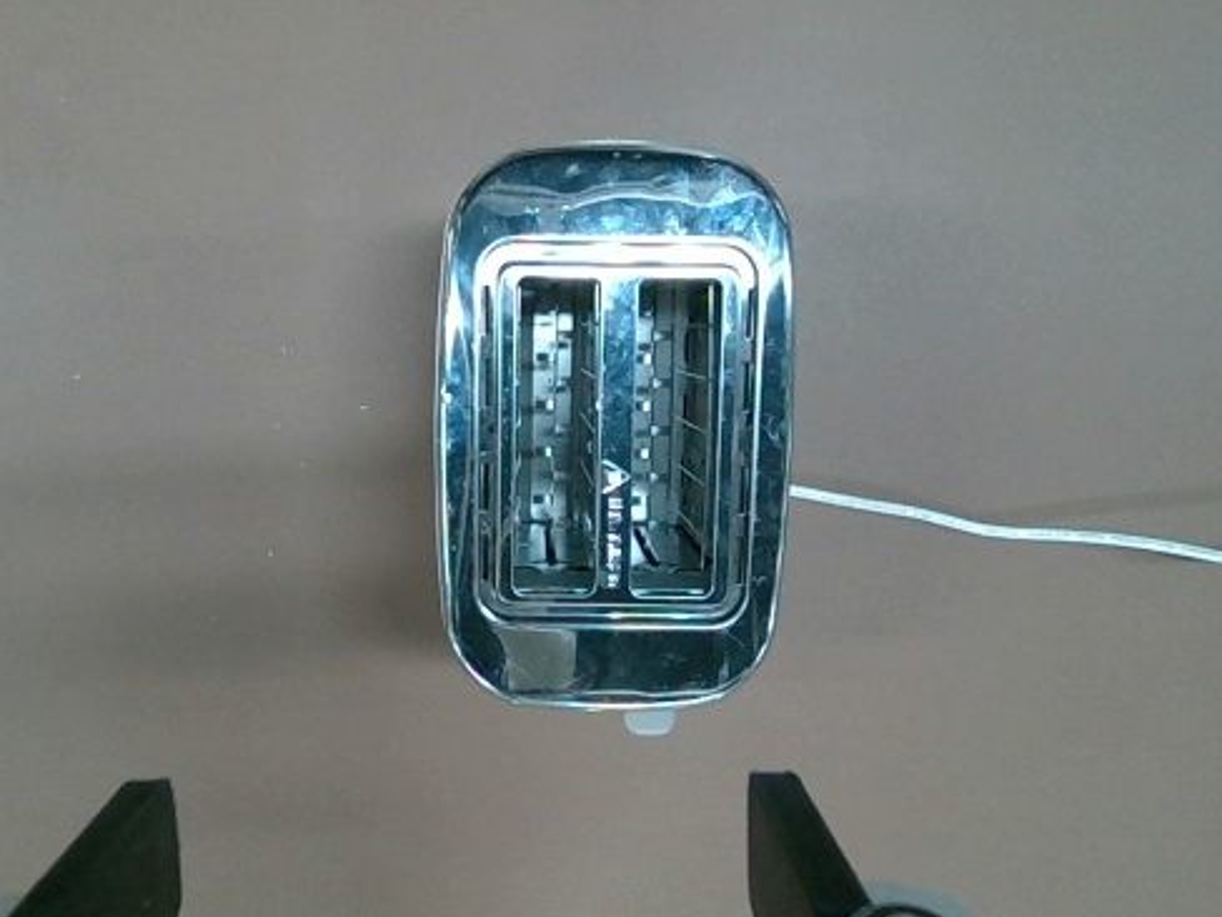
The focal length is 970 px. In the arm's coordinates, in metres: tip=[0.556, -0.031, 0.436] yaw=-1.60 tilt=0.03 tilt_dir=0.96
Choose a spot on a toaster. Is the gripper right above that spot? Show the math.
Toaster: pixel (617, 449)
Where the gripper would land: (512, 517)
Offset right in the picture ≈ 0.046 m
Offset up in the picture ≈ 0.030 m
Picture right, in the arm's axes = (cos(yaw), sin(yaw)) = (cos(-1.60), sin(-1.60)) = (-0.029, -1.000)
Picture up, in the arm's axes = (-sin(yaw), cos(yaw)) = (1.000, -0.029)
Move = offset right * picture right + offset up * picture up = 0.046 * (-0.029, -1.000) + 0.030 * (1.000, -0.029) = (0.029, -0.047) m
Goal = tip + move = (0.556, -0.031) + (0.029, -0.047) = (0.585, -0.078) m
Length of the move = sqrt(0.029^2 + (-0.047)^2) = 0.055 m
Lined up (within 0.02 m)? 0.055 >= 0.02, so no
